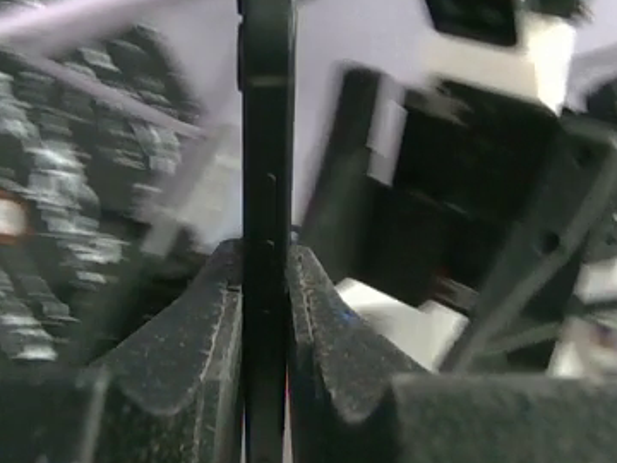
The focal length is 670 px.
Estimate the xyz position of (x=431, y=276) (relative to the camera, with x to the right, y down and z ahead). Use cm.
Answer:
(5.3, 1.9, 29.6)

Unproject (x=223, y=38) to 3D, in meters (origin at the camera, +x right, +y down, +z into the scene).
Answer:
(-0.097, -0.220, 0.749)

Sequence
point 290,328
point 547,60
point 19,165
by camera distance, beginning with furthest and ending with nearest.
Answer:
point 19,165 > point 547,60 > point 290,328

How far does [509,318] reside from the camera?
239 millimetres

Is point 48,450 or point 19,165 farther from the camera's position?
point 19,165

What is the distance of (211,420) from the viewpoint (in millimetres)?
74

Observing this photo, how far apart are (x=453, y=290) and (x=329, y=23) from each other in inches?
19.71

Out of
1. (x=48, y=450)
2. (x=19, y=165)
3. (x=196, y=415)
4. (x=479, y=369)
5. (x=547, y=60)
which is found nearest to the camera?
(x=48, y=450)

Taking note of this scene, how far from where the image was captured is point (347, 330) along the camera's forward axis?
0.095 m

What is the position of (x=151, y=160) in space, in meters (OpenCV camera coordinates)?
(-0.151, -0.069, 0.636)

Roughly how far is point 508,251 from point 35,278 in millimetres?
362

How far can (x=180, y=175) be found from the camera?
60.9 cm

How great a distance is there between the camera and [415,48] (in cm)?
72.0

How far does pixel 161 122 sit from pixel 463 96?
442 millimetres

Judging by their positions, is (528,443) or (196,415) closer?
(528,443)

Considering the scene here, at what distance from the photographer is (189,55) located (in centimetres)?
73.1

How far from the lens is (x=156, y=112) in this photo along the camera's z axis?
653mm

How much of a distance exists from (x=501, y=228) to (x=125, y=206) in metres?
0.392

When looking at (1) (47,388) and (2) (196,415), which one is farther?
(2) (196,415)

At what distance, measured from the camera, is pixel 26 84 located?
50.8 cm

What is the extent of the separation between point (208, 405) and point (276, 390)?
50mm

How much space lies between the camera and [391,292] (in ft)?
0.998

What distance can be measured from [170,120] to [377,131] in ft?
1.412
